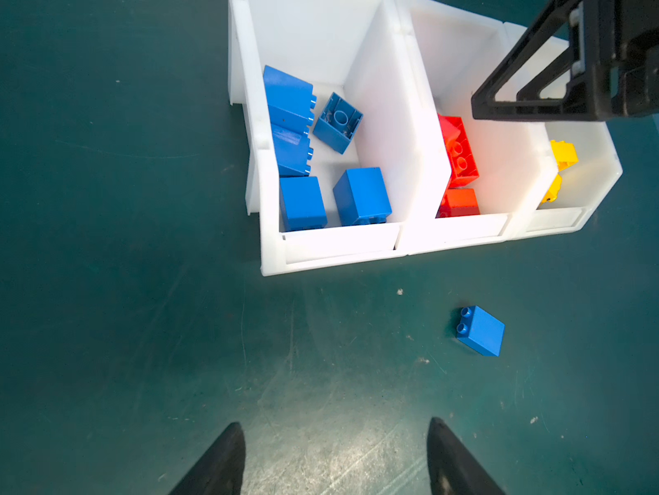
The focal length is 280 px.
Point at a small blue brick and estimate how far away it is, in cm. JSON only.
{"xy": [341, 117], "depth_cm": 24.4}
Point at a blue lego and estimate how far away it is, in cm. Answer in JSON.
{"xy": [481, 331], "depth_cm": 25.6}
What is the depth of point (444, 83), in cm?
30.1
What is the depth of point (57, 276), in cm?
16.9
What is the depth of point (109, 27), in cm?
20.7
